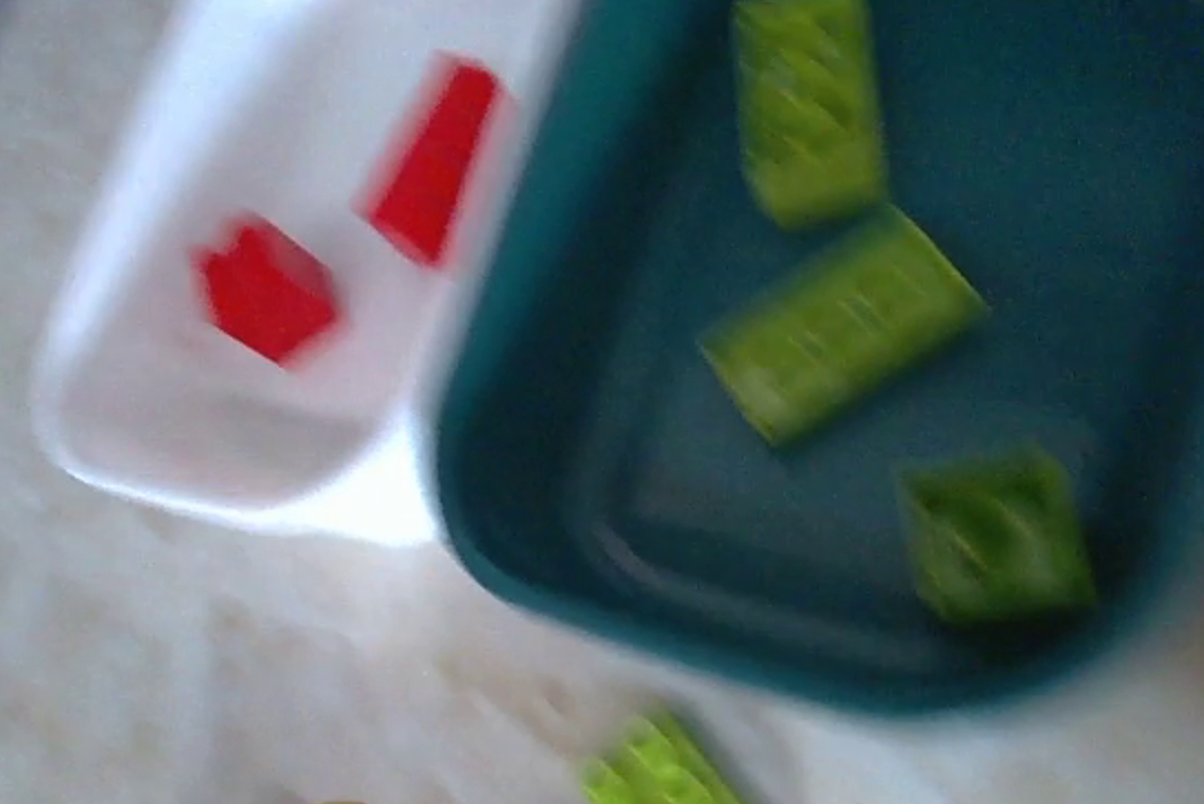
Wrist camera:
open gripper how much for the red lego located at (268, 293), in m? 0.042 m.
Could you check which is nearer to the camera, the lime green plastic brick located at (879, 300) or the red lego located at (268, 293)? The lime green plastic brick.
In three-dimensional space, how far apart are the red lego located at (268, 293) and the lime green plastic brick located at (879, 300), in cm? 19.7 cm.
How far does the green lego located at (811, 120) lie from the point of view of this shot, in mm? 243 mm.
